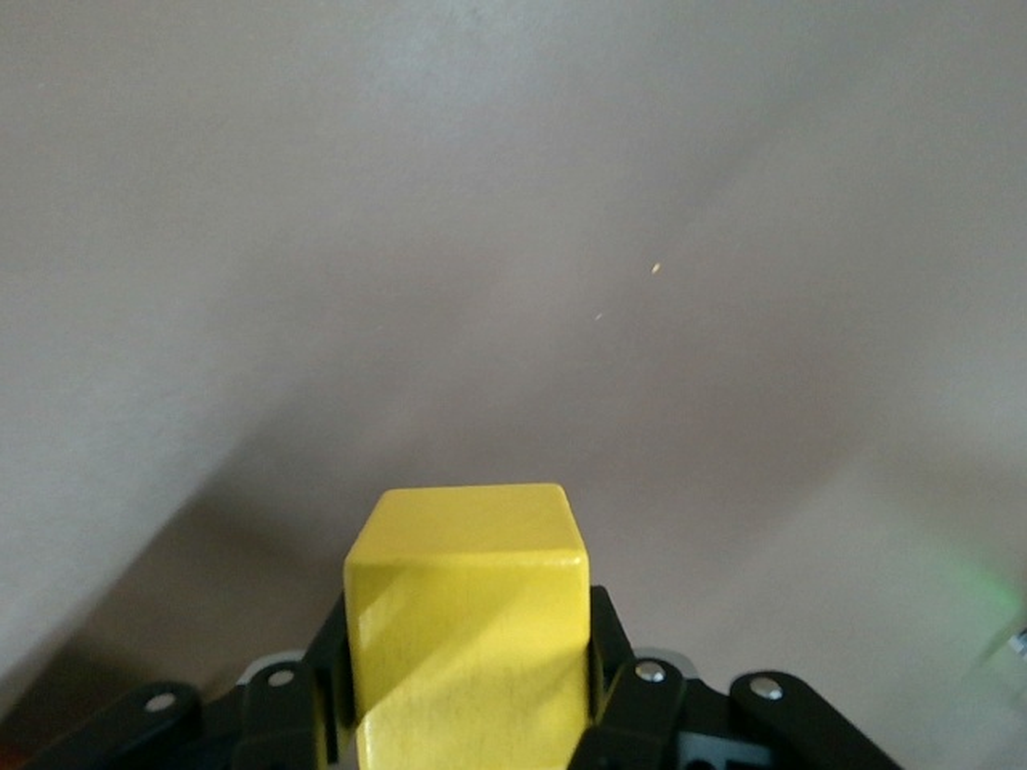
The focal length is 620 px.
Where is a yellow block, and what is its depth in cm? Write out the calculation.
Position in the image: (466, 576)
Edge pixels: (349, 627), (588, 627)
Apparent size = 588 - 349 = 239 px
Real size ≈ 4.8 cm
Distance from the camera = focal length × real size / apparent size = 620 × 4.8 / 239 = 12.5 cm
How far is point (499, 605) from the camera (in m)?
0.12
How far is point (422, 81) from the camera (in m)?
0.32
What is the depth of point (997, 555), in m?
0.52
